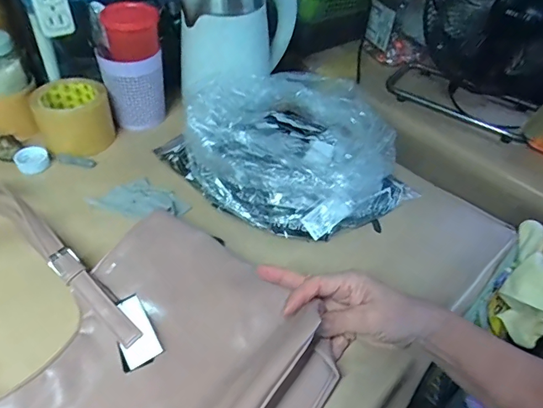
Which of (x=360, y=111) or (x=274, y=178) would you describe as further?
(x=360, y=111)

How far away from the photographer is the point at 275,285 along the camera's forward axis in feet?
1.435

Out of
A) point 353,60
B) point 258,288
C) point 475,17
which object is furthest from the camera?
point 353,60

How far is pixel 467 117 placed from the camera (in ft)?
2.618

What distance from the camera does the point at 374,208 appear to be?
1.861ft

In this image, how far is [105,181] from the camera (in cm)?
59.5

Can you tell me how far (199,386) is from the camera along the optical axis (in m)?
0.389

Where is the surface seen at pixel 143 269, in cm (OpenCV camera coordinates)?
(-13.6, 6.9, 45.9)

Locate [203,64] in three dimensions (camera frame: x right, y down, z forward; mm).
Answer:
(-102, -206, 644)

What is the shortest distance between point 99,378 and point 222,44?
450 mm

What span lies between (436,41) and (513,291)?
1.590 feet

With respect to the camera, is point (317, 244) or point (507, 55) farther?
point (507, 55)

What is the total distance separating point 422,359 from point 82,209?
0.430 m

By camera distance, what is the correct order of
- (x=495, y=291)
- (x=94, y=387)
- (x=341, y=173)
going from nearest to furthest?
(x=94, y=387) < (x=341, y=173) < (x=495, y=291)

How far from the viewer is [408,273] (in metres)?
0.557

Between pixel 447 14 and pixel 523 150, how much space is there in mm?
269

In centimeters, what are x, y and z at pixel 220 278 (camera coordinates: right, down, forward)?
(-5.4, 7.8, 45.4)

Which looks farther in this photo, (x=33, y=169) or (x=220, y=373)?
(x=33, y=169)

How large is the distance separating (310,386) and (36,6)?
0.567 metres

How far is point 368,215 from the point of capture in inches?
22.01

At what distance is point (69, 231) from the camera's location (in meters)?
0.520

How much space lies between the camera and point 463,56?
83.3cm

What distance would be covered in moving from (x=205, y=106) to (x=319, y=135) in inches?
7.54
